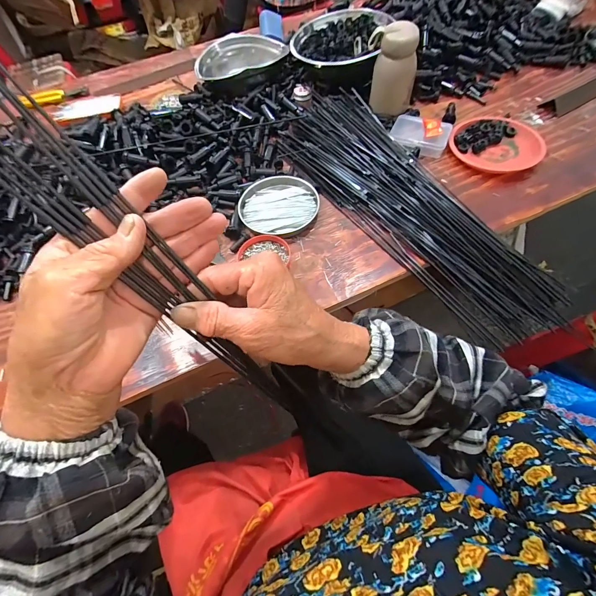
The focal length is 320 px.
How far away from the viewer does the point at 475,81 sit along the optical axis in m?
0.691

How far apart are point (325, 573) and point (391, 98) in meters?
0.742

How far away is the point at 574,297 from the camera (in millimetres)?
1208

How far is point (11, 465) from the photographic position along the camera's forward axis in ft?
0.561

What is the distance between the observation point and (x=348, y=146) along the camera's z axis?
562 millimetres

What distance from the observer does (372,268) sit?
0.486 metres

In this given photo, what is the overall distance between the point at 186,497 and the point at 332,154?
25.16 inches

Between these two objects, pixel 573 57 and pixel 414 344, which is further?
pixel 573 57

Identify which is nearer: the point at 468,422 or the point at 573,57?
the point at 468,422

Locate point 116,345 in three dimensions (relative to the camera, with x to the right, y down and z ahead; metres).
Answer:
(-0.113, 0.030, 0.198)

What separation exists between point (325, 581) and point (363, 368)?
16.0 centimetres

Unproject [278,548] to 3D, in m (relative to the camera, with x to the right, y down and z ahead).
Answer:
(-0.021, 0.268, 0.340)

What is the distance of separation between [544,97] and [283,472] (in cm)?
91.6

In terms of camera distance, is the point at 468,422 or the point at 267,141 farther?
the point at 267,141

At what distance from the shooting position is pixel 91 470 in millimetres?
180

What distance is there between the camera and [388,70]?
0.600m

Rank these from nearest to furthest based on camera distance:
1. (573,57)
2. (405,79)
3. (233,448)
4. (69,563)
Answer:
(69,563)
(405,79)
(573,57)
(233,448)

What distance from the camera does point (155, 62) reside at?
35.80 inches

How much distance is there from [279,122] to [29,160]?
479 mm

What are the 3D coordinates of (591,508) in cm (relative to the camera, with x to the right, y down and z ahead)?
(16.9, 12.1, 18.3)

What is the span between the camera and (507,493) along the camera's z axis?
0.234 meters

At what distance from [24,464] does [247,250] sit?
1.236 feet

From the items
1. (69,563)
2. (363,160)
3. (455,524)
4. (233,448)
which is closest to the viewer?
(69,563)
